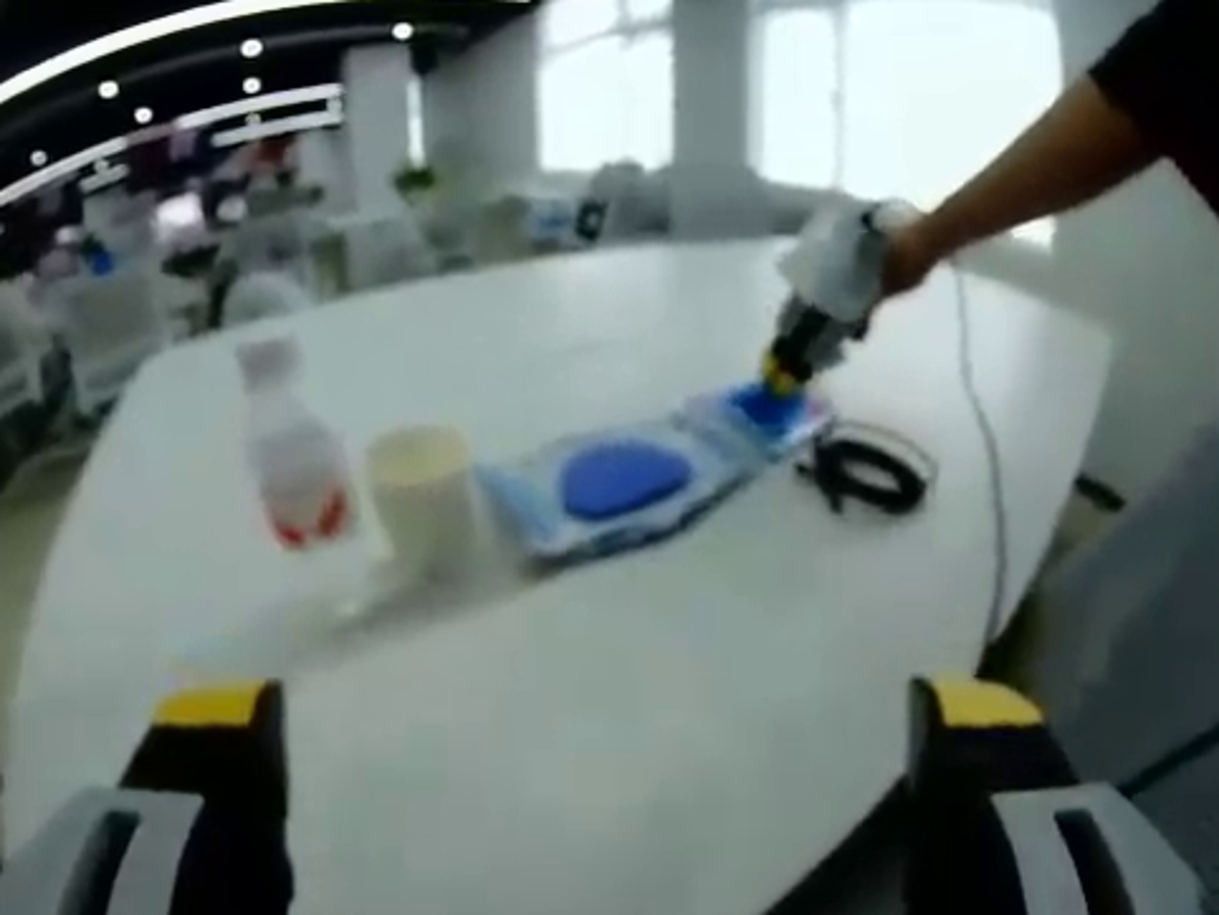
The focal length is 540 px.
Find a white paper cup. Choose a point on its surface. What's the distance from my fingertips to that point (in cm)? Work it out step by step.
Where the fingertips would meet: at (579, 669), depth ≈ 12.4 cm
White paper cup: at (421, 468), depth ≈ 30.8 cm
Ahead = object depth − fingertip depth = 30.8 − 12.4 = 18.4 cm
Right of the fingertips ≈ -9.7 cm
Down from the fingertips ≈ -4.6 cm
Straight-line distance = √(ahead² + right² + down²) = √(18.4² + (-9.7)² + (-4.6)²) = 21.3 cm
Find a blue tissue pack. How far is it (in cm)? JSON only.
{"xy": [716, 438], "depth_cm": 45.4}
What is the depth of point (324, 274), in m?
2.680
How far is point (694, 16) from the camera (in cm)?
233.2
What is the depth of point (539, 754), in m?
0.230
